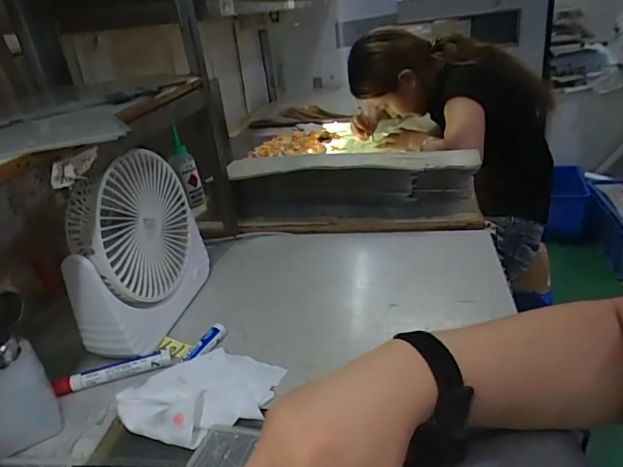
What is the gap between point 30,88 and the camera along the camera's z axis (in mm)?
673

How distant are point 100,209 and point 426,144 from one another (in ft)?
2.74

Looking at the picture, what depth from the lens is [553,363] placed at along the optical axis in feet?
1.13

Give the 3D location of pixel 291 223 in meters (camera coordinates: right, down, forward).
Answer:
(-0.034, -0.018, 0.805)

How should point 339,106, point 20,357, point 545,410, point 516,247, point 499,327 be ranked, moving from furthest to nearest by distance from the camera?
point 339,106, point 516,247, point 20,357, point 499,327, point 545,410

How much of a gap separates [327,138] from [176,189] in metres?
0.85

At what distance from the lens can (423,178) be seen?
2.475 ft

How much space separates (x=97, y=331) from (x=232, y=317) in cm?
14.9

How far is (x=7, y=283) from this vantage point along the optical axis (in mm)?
663

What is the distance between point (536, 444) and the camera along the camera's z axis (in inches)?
13.81

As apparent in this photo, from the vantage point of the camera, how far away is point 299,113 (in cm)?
166.9

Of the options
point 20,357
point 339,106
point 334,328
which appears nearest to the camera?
point 20,357

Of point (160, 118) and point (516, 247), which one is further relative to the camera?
point (516, 247)

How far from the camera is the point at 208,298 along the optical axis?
24.37 inches

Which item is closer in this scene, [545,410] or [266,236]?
[545,410]

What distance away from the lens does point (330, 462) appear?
24.8cm

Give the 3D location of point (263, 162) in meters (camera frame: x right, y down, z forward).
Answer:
(-0.098, -0.144, 0.941)

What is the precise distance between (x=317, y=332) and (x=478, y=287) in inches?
7.93

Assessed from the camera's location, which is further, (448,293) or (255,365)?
(448,293)

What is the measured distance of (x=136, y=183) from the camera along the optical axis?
503 mm

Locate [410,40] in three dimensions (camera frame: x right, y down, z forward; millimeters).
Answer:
(263, -514, 1235)

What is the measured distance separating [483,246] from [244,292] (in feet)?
1.07

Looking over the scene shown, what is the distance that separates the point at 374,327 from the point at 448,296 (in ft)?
0.32
